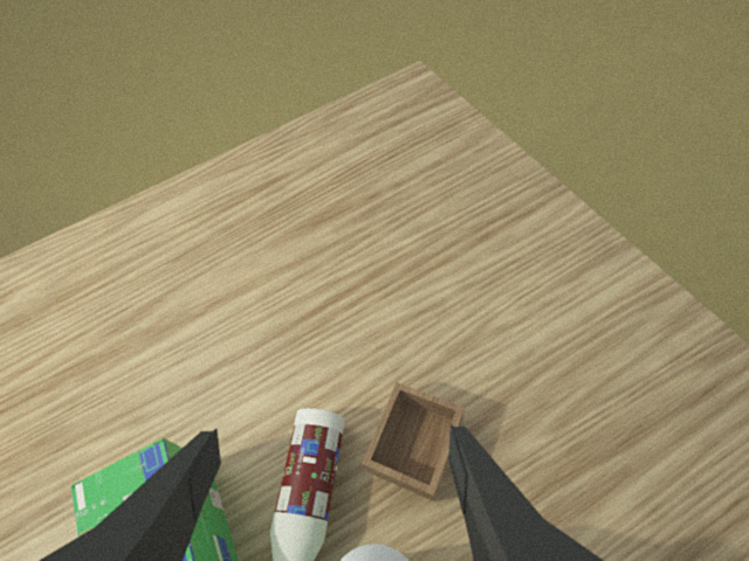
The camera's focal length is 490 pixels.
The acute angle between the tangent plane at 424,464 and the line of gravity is 90 deg.
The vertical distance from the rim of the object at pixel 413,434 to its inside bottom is 34 mm.
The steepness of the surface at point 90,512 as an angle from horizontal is 0 deg.
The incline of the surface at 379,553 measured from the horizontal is 64 deg.
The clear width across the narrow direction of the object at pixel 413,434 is 59 mm.
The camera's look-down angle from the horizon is 57 deg.
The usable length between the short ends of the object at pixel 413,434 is 74 mm.
